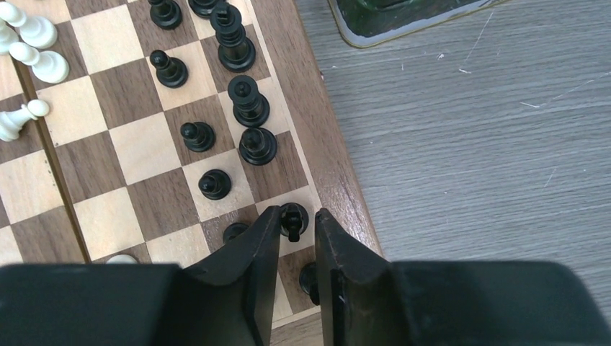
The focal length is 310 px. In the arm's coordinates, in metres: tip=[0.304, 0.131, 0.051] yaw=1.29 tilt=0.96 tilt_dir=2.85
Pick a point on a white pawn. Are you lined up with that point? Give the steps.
White pawn: pixel (47, 63)
Spot straight below the gripper: (295, 214)
Offset right in the picture ≈ -0.122 m
Offset up in the picture ≈ 0.074 m
Picture right, in the arm's axes = (cos(yaw), sin(yaw)) = (cos(1.29), sin(1.29)) = (0.277, 0.961)
Picture up, in the arm's axes = (-sin(yaw), cos(yaw)) = (-0.961, 0.277)
Move = offset right · picture right + offset up · picture up = -0.122 · (0.277, 0.961) + 0.074 · (-0.961, 0.277) = (-0.105, -0.097) m
New position = tip + move = (0.304, 0.131) + (-0.105, -0.097) = (0.199, 0.034) m
Distance to move = √((-0.105)² + (-0.097)²) = 0.143 m
Lined up (within 0.02 m)? 0.143 ≥ 0.02, so no
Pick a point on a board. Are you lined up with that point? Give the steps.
Board: pixel (147, 218)
Spot straight below the gripper: (295, 214)
Offset right in the picture ≈ -0.076 m
Offset up in the picture ≈ -0.002 m
Picture right, in the arm's axes = (cos(yaw), sin(yaw)) = (cos(1.29), sin(1.29)) = (0.277, 0.961)
Picture up, in the arm's axes = (-sin(yaw), cos(yaw)) = (-0.961, 0.277)
Move = offset right · picture right + offset up · picture up = -0.076 · (0.277, 0.961) + (-0.002) · (-0.961, 0.277) = (-0.019, -0.074) m
New position = tip + move = (0.304, 0.131) + (-0.019, -0.074) = (0.285, 0.057) m
Distance to move = √((-0.019)² + (-0.074)²) = 0.076 m
Lined up (within 0.02 m)? 0.076 ≥ 0.02, so no
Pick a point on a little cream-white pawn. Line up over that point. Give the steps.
Little cream-white pawn: pixel (14, 119)
Spot straight below the gripper: (295, 214)
Offset right in the picture ≈ -0.135 m
Offset up in the picture ≈ 0.045 m
Picture right, in the arm's axes = (cos(yaw), sin(yaw)) = (cos(1.29), sin(1.29)) = (0.277, 0.961)
Picture up, in the arm's axes = (-sin(yaw), cos(yaw)) = (-0.961, 0.277)
Move = offset right · picture right + offset up · picture up = -0.135 · (0.277, 0.961) + 0.045 · (-0.961, 0.277) = (-0.081, -0.117) m
New position = tip + move = (0.304, 0.131) + (-0.081, -0.117) = (0.223, 0.014) m
Distance to move = √((-0.081)² + (-0.117)²) = 0.142 m
Already lined up (within 0.02 m)? 0.142 ≥ 0.02, so no
